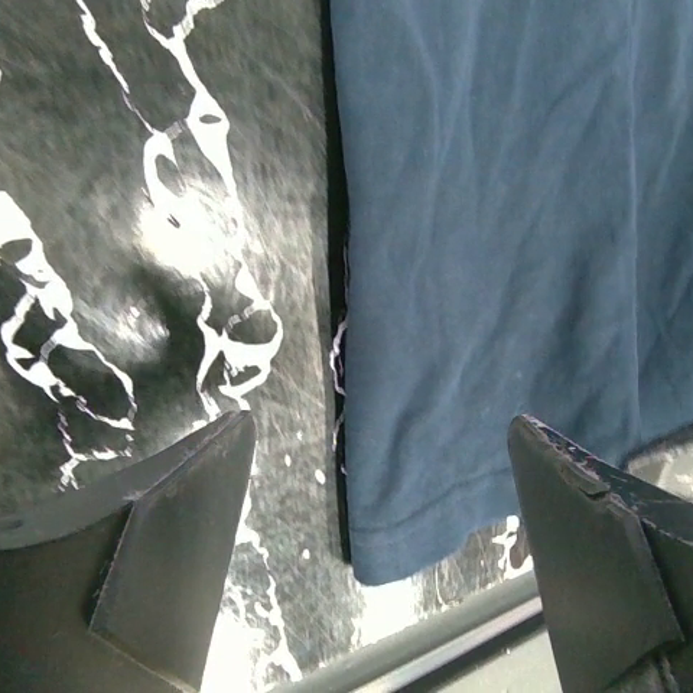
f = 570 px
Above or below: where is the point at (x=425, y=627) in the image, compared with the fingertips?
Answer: Below.
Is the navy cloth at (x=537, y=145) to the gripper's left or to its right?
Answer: Right.
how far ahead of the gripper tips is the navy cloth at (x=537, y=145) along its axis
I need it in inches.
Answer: 4.9 inches.
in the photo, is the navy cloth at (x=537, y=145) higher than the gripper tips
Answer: Yes.
